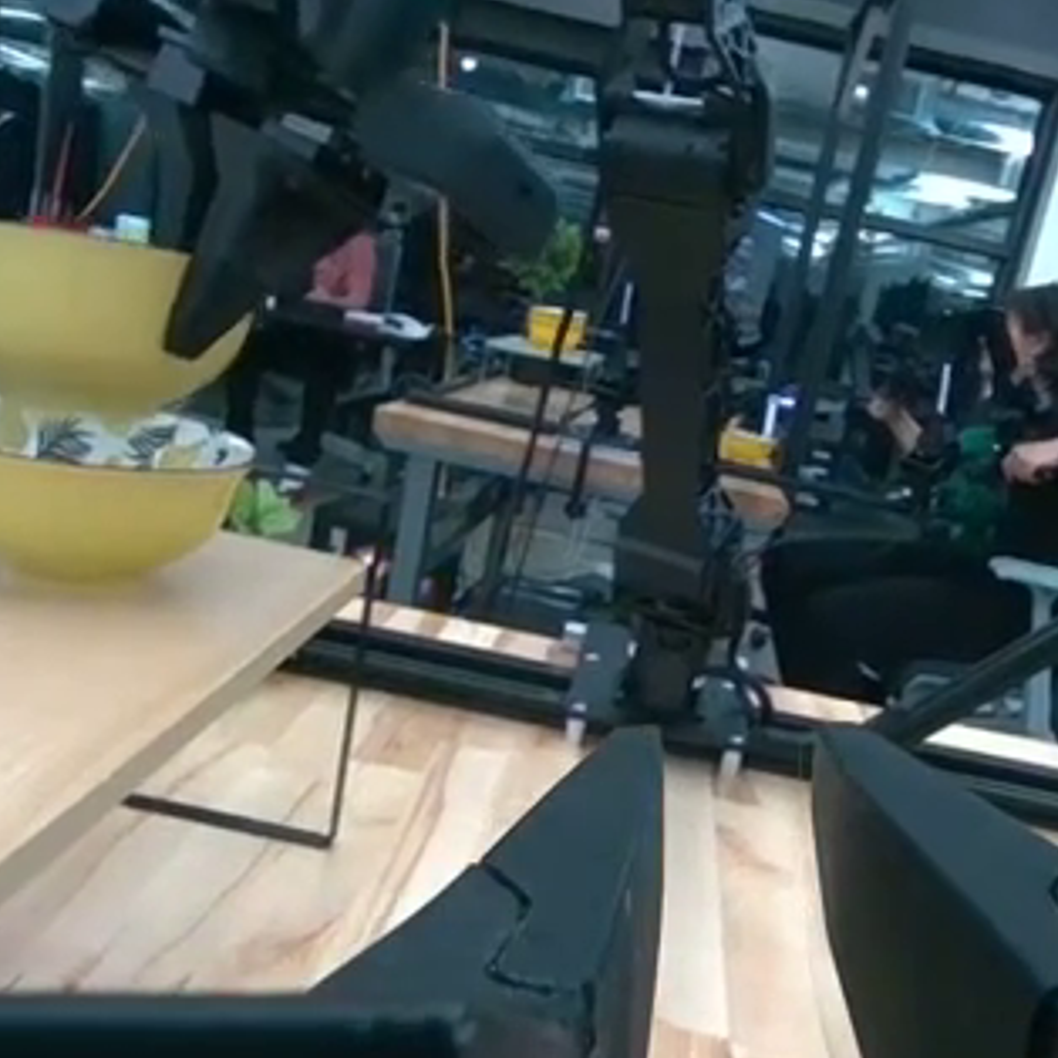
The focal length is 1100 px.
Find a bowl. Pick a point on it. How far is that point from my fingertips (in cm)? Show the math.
Where the fingertips would meet: pixel (748, 781), depth ≈ 11.0 cm
Bowl: pixel (75, 493), depth ≈ 35.7 cm
Ahead = object depth − fingertip depth = 35.7 − 11.0 = 24.7 cm
Right of the fingertips ≈ -19.8 cm
Down from the fingertips ≈ -5.1 cm
Total distance = √(ahead² + right² + down²) = √(24.7² + (-19.8)² + (-5.1)²) = 32.1 cm
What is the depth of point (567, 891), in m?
0.07
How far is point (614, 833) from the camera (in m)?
0.08
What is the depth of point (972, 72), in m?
4.02
